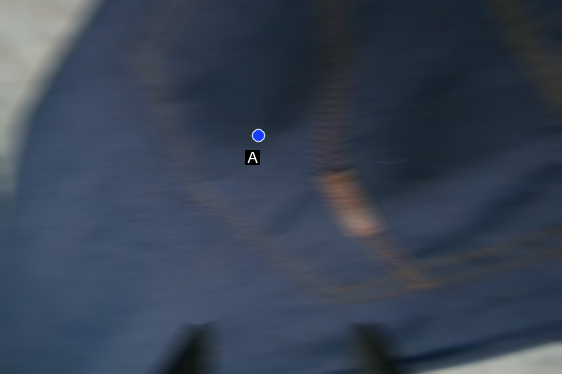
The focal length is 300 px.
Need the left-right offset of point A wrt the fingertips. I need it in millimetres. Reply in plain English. 8 mm to the left, more or less.
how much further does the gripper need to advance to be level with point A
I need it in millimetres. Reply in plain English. Point A: 75 mm.
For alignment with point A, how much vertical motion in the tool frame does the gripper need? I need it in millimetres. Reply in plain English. Estimate: 37 mm up.
